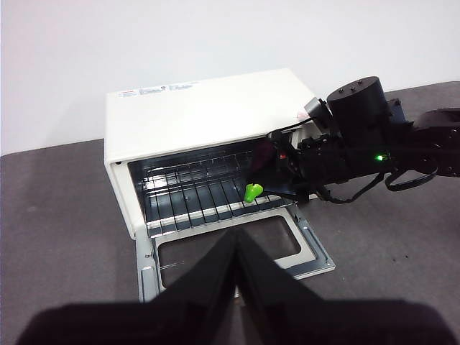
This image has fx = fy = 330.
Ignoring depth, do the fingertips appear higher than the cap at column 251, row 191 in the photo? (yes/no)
No.
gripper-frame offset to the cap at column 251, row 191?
Right 2.5 centimeters / down 13.7 centimeters / forward 36.7 centimeters.
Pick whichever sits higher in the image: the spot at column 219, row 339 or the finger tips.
The finger tips.
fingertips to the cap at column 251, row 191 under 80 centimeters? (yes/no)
Yes.
